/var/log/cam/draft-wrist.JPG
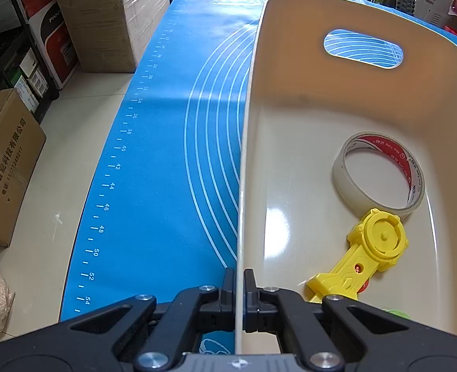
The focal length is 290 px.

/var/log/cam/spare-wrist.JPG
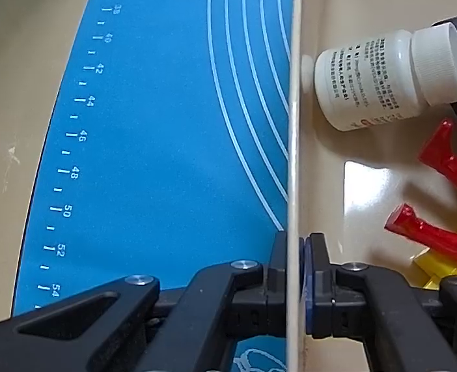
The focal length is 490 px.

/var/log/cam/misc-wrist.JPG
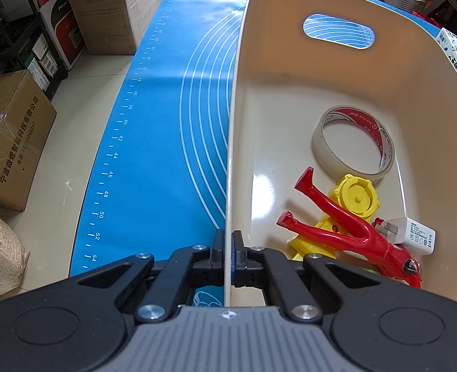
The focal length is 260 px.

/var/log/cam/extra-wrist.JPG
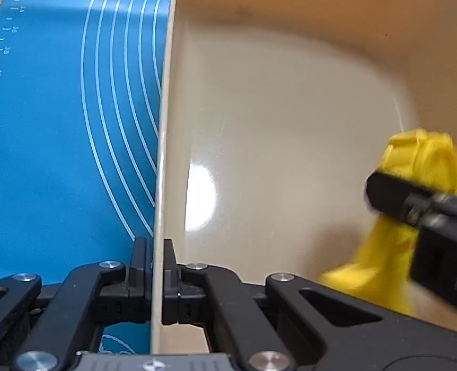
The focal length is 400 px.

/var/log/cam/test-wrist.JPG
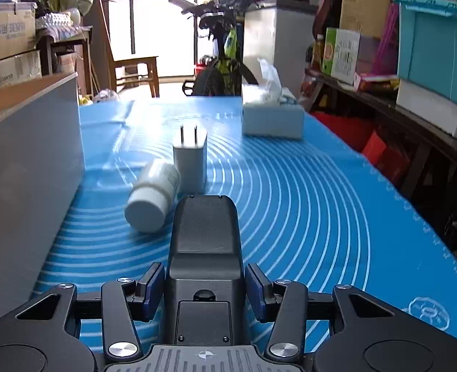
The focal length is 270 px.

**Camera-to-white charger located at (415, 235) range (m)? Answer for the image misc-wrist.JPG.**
0.173 m

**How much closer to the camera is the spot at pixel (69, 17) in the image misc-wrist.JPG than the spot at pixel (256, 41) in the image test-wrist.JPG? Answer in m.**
0.904 m

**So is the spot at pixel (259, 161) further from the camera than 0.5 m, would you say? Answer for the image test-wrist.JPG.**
no

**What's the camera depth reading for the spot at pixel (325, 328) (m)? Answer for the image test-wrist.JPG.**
0.141 m

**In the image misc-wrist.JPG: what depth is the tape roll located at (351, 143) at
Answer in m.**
0.251 m

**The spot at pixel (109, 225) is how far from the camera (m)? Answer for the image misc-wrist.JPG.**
0.209 m

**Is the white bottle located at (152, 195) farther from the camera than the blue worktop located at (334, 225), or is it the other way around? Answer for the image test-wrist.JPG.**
the blue worktop

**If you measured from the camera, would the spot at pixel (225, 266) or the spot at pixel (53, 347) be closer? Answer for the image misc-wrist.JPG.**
the spot at pixel (53, 347)

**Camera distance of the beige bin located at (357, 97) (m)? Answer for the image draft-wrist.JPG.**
0.272 m

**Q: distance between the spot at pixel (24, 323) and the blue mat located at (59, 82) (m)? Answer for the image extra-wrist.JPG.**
0.194 m

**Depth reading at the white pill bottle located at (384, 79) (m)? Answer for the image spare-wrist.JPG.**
0.180 m

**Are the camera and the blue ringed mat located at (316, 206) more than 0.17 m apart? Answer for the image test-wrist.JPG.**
yes

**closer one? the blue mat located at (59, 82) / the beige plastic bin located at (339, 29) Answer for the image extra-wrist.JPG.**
the blue mat

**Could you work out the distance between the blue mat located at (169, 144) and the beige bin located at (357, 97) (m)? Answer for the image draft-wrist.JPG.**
0.193 m

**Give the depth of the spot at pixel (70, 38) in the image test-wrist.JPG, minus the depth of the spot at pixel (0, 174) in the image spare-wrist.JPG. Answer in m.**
0.429 m

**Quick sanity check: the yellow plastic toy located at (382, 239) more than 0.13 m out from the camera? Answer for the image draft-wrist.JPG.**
yes

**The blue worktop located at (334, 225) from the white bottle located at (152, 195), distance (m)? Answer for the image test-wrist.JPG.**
0.160 m

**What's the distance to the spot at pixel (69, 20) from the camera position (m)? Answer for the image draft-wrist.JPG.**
0.757 m

